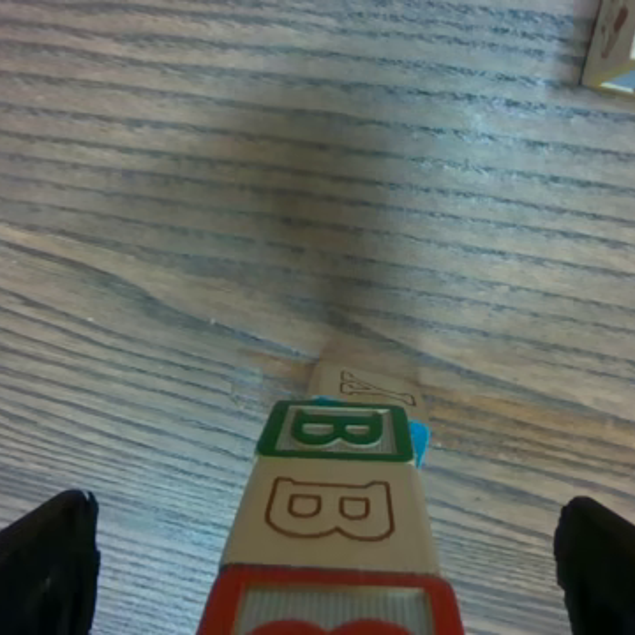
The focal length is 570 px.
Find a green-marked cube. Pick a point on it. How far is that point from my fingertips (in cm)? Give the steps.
Where the fingertips would meet: pixel (341, 525), depth: about 9.5 cm
Green-marked cube: pixel (325, 429), depth: about 11.3 cm
Ahead = object depth - fingertip depth = 11.3 - 9.5 = 1.8 cm
Right of the fingertips: about -0.3 cm
Down from the fingertips: about -1.2 cm
Straight-line distance = sqrt(ahead^2 + right^2 + down^2) = sqrt(1.8^2 + (-0.3)^2 + (-1.2)^2) = 2.2 cm
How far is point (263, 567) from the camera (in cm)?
7.3
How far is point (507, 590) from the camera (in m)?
0.176
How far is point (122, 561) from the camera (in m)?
0.177
